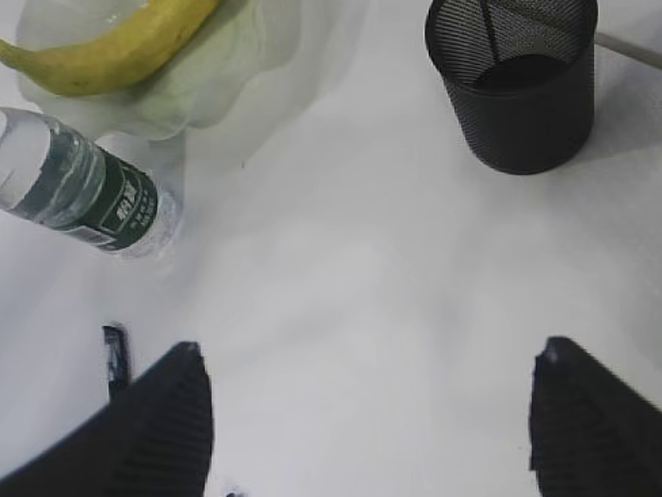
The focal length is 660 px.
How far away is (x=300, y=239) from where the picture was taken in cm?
44.1

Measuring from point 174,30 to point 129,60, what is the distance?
4.0 centimetres

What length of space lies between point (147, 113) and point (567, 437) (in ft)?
1.56

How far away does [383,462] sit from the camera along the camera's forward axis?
1.250 ft

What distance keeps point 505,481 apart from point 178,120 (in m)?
0.33

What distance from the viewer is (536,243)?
0.38m

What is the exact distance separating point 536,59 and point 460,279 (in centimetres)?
14.4

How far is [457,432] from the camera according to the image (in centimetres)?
37.0

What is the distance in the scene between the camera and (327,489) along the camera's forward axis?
1.276 feet

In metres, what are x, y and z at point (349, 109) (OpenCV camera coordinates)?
(0.013, -0.096, 0.456)

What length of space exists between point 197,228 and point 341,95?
13.7cm

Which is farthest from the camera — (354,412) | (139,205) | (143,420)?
(139,205)

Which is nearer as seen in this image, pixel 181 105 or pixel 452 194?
pixel 452 194

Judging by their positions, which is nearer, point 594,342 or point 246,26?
point 594,342

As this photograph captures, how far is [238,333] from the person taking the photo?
0.44 m

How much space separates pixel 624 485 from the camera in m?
0.08

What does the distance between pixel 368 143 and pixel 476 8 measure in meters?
0.12

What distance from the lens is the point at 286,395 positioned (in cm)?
41.4

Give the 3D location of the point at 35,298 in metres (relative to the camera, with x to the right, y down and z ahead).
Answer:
(-0.216, 0.036, 0.510)

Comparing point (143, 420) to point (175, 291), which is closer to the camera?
point (143, 420)

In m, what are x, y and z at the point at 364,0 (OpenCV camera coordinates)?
(0.024, -0.181, 0.479)

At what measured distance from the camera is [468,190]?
15.98 inches

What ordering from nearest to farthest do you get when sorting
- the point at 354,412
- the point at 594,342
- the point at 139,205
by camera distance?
the point at 594,342 < the point at 354,412 < the point at 139,205
